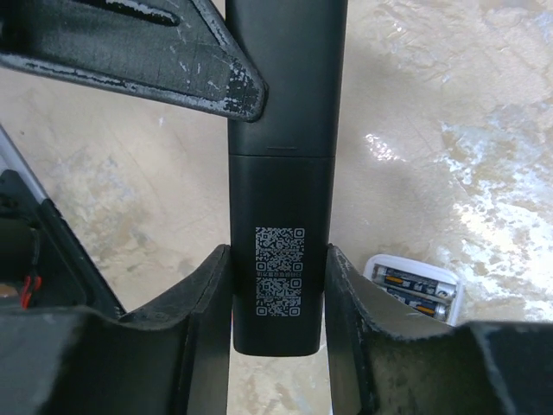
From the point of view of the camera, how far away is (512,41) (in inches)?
7.84

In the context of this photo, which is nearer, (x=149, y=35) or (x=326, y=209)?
(x=149, y=35)

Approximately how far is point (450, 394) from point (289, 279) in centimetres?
9.5

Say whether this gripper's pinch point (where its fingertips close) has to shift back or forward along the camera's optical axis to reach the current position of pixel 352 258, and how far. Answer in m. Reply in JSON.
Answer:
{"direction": "forward", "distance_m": 0.072}

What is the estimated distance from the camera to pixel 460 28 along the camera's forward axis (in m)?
0.211

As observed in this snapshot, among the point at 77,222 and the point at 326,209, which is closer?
the point at 326,209

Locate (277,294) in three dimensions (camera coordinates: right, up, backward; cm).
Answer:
(-0.2, -3.3, -13.6)

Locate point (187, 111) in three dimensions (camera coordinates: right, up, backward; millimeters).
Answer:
(-82, 87, -291)

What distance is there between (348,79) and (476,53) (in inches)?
3.12

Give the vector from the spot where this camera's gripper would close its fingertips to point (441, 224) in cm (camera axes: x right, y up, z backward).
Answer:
(9.6, 1.1, -5.4)

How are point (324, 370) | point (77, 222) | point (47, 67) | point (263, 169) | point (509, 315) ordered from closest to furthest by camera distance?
point (47, 67) → point (263, 169) → point (509, 315) → point (324, 370) → point (77, 222)

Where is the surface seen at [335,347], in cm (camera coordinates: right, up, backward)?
(1.6, -4.2, -10.6)

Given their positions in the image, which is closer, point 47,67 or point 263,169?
point 47,67

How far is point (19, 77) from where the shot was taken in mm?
399

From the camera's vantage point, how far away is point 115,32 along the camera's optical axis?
0.096m

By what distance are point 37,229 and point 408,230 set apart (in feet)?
1.121

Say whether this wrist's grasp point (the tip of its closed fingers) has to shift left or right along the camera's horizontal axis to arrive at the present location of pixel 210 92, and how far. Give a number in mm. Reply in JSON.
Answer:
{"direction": "left", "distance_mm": 21}

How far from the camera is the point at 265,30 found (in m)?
0.107

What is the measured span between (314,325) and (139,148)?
244 millimetres

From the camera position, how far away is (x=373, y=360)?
0.063 meters

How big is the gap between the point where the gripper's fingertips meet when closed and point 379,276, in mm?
79

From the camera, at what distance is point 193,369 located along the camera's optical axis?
0.072 m

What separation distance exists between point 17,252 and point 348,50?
333 millimetres

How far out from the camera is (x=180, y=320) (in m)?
0.071

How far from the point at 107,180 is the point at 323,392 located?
263 mm

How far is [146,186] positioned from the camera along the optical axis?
0.983 feet

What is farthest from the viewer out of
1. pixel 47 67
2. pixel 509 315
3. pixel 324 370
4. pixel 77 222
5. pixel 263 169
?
pixel 77 222
